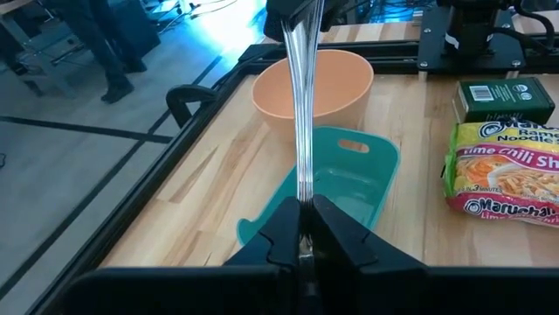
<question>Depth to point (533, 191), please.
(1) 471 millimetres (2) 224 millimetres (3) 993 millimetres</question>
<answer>(2) 224 millimetres</answer>
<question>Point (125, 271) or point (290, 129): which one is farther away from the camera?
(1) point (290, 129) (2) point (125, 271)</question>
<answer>(1) point (290, 129)</answer>
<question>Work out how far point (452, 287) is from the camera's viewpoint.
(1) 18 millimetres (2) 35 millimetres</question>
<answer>(2) 35 millimetres</answer>
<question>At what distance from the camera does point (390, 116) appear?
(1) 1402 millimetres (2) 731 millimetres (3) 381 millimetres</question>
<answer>(3) 381 millimetres</answer>
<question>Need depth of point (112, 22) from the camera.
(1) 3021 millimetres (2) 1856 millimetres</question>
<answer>(1) 3021 millimetres</answer>
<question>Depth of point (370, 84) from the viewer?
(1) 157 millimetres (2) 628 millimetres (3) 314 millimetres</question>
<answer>(3) 314 millimetres</answer>
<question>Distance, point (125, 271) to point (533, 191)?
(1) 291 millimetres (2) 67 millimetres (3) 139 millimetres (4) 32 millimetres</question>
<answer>(1) 291 millimetres</answer>
